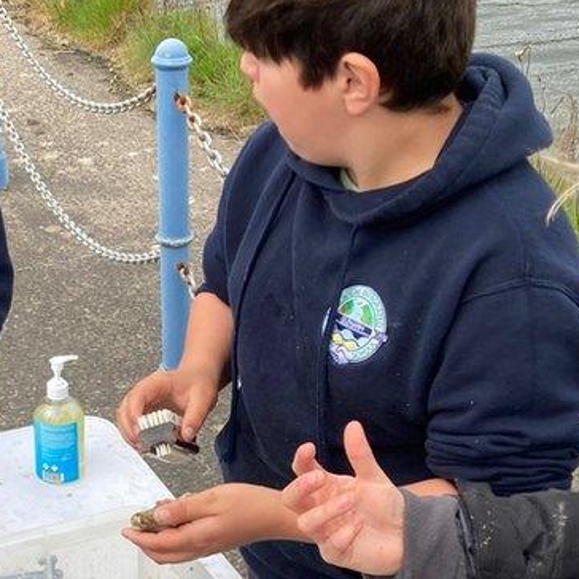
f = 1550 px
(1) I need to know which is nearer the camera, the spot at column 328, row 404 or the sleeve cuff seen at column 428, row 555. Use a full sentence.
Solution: In the comparison between the spot at column 328, row 404 and the sleeve cuff seen at column 428, row 555, the closer to the camera is the sleeve cuff seen at column 428, row 555.
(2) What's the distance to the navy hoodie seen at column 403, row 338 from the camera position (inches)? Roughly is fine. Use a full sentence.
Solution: Relative to the camera, the navy hoodie seen at column 403, row 338 sits at a depth of 64in.
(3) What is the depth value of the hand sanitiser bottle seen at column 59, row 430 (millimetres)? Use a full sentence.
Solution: The depth of the hand sanitiser bottle seen at column 59, row 430 is 1936mm.
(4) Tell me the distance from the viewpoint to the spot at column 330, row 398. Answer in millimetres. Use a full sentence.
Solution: Along the camera's viewing axis, the spot at column 330, row 398 is 1719mm out.
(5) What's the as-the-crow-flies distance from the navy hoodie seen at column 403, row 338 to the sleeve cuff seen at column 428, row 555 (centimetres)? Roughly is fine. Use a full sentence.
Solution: Measured in 3D, the distance from the navy hoodie seen at column 403, row 338 to the sleeve cuff seen at column 428, row 555 is 26cm.
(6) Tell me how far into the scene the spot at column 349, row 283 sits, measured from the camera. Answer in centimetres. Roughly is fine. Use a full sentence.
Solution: Measured from the camera, the spot at column 349, row 283 is 167cm away.
